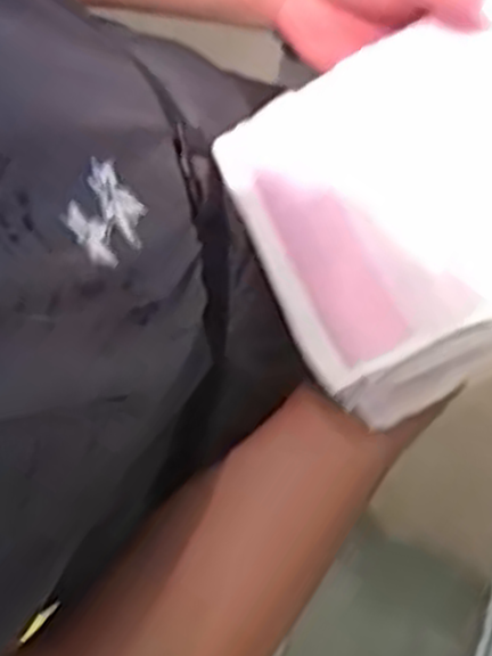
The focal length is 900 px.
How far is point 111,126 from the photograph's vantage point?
381 mm

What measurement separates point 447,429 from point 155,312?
114.0 centimetres

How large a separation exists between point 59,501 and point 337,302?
15.2 cm

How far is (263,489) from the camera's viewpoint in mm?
433

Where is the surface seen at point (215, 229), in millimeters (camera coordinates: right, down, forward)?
(-14, -48, 441)

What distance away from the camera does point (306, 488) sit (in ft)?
1.42

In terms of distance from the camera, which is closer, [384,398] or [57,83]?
[57,83]

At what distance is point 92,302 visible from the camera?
33.7cm

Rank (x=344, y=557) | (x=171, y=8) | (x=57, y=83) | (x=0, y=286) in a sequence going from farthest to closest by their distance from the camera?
1. (x=344, y=557)
2. (x=171, y=8)
3. (x=57, y=83)
4. (x=0, y=286)

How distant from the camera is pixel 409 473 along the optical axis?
1.44m

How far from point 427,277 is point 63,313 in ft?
0.54

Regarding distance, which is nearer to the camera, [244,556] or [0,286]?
[0,286]

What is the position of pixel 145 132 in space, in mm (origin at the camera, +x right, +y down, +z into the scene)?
(-45, -87, 401)

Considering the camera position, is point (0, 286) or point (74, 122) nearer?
point (0, 286)

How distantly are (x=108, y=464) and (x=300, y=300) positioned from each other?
121mm

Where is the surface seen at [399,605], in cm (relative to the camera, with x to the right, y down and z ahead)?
(22.5, 39.4, 136.8)

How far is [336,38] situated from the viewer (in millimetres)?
467

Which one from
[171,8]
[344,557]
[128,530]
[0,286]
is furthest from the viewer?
[344,557]

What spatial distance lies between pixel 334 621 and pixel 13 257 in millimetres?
1174

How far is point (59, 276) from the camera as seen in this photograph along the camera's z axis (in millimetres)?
324

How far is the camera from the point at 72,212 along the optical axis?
34.1 cm

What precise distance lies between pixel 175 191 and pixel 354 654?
1.09m

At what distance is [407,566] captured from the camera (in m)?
1.39
